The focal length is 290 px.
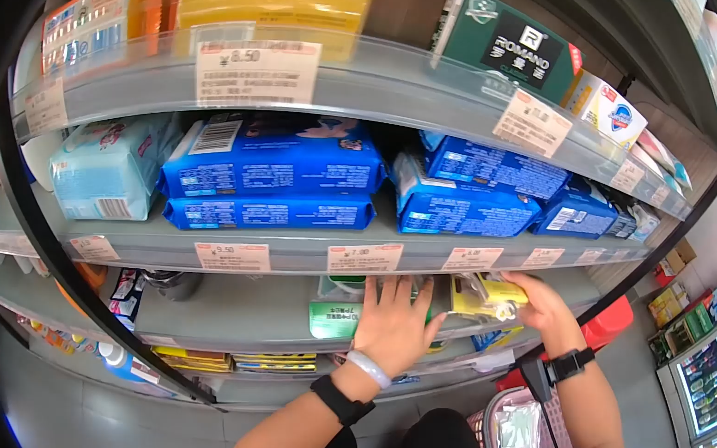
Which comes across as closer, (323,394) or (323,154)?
(323,154)

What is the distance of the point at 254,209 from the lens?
18.9 cm

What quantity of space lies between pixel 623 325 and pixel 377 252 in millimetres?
912

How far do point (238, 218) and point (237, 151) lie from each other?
0.050 metres

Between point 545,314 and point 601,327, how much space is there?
0.497m

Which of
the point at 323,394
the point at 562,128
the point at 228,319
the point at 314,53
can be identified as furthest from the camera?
the point at 228,319

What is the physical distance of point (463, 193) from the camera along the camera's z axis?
0.215 m

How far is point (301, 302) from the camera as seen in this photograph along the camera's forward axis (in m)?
0.351

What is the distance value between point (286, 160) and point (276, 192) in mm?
25

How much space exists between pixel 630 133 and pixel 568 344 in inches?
11.03

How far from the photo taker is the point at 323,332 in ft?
1.097

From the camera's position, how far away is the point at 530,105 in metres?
0.126

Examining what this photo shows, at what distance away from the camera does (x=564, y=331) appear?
0.937 feet

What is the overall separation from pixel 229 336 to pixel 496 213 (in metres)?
0.344

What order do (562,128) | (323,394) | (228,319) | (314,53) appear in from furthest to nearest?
1. (228,319)
2. (323,394)
3. (562,128)
4. (314,53)

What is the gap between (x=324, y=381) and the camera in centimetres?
28.5

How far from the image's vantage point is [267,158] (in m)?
0.167

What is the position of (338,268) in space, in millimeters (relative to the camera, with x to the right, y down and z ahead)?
(-16, 34, 215)

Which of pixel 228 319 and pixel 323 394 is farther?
pixel 228 319

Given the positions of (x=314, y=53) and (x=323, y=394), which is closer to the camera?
(x=314, y=53)

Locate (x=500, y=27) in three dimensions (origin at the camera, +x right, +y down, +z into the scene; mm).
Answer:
(76, -117, 121)

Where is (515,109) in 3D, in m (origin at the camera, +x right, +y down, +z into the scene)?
(0.082, -0.064, 0.128)

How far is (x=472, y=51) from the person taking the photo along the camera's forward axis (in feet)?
0.441
